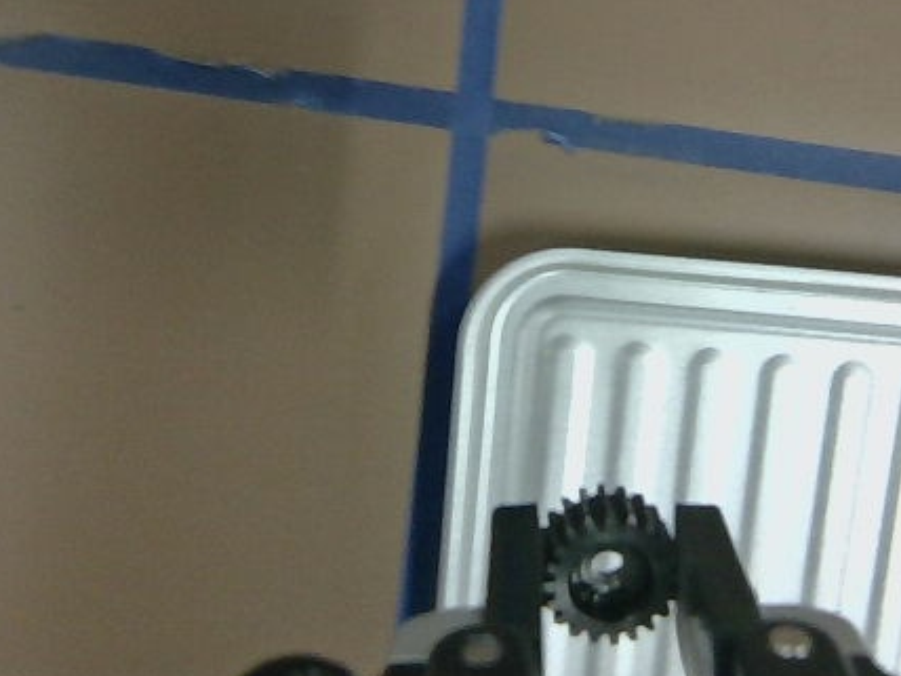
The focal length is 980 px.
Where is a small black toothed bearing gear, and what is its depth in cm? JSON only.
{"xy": [607, 546], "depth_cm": 14.4}
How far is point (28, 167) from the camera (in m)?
0.259
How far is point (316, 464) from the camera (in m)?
0.272
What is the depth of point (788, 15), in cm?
25.8
